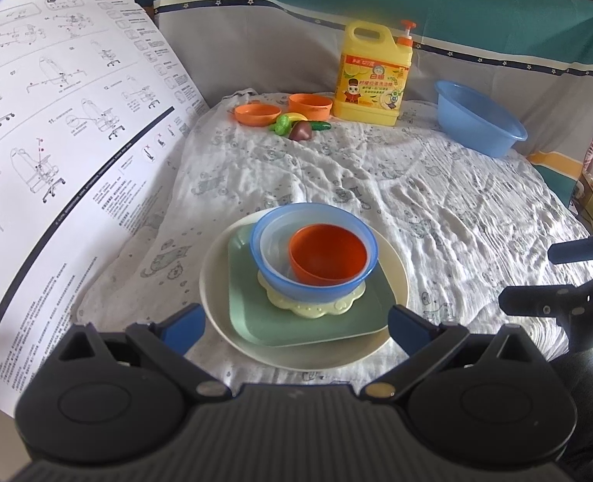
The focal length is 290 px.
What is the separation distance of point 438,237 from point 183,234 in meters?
0.31

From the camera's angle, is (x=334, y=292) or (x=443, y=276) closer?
(x=334, y=292)

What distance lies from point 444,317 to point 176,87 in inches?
26.45

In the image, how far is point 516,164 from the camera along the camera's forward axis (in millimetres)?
560

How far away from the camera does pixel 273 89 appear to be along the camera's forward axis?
0.68 metres

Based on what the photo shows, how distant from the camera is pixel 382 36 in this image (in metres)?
0.46

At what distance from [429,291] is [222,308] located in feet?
0.66

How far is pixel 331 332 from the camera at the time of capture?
223 millimetres

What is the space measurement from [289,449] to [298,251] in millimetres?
199

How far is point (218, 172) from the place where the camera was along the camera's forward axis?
397 millimetres

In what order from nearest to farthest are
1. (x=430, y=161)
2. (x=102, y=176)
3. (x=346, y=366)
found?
(x=346, y=366) < (x=102, y=176) < (x=430, y=161)

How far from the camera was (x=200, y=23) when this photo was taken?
0.56m

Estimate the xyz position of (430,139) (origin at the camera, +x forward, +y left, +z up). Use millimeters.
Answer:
(552, -295, 220)

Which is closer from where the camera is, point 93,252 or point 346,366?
point 346,366

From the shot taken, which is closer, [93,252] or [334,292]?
[334,292]

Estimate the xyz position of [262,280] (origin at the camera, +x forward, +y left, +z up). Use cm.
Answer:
(24.8, 3.0, -3.4)

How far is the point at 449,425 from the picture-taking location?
0.146ft

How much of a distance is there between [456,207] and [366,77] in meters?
0.33

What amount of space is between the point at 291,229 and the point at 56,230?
0.857 feet

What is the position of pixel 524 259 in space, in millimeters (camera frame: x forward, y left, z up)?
(320, -334, -28)

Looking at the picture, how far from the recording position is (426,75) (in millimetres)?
640

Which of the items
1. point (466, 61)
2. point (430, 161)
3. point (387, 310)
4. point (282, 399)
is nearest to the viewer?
point (282, 399)

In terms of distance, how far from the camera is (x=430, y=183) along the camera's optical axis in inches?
16.95
